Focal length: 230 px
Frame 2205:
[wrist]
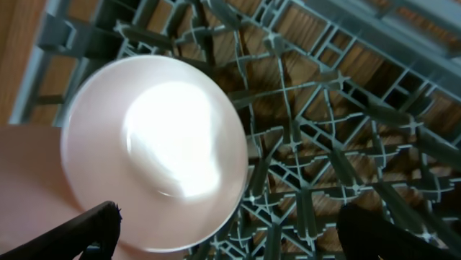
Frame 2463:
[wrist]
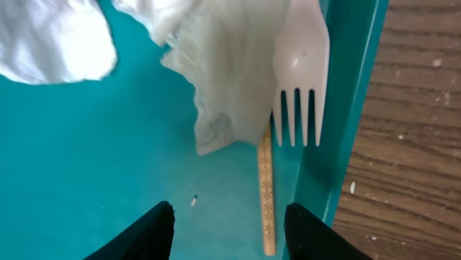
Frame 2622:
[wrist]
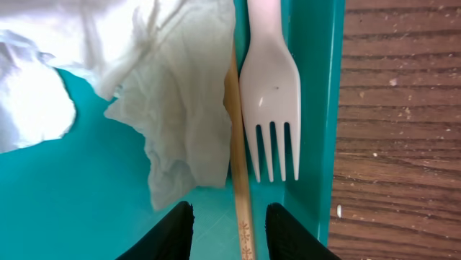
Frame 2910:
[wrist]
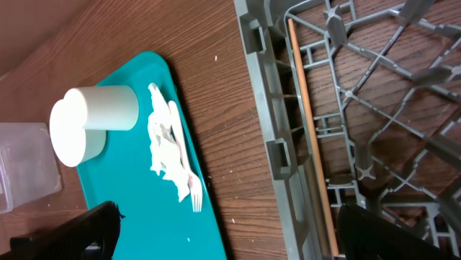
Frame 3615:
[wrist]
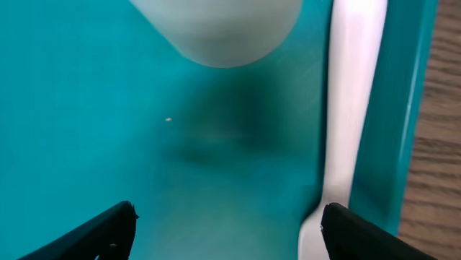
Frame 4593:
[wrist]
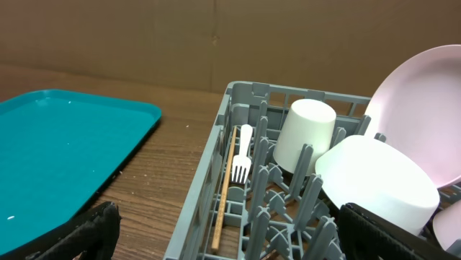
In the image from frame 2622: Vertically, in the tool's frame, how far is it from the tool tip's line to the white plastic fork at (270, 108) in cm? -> up: 3.9 cm
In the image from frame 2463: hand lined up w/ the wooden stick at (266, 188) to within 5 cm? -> yes
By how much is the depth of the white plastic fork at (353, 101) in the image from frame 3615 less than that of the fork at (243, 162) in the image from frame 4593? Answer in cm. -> 21.7 cm
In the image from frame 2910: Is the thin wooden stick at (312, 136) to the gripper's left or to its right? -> right
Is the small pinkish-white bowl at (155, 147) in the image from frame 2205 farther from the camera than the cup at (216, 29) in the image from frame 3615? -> yes
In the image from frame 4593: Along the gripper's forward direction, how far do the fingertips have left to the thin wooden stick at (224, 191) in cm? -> 16.3 cm
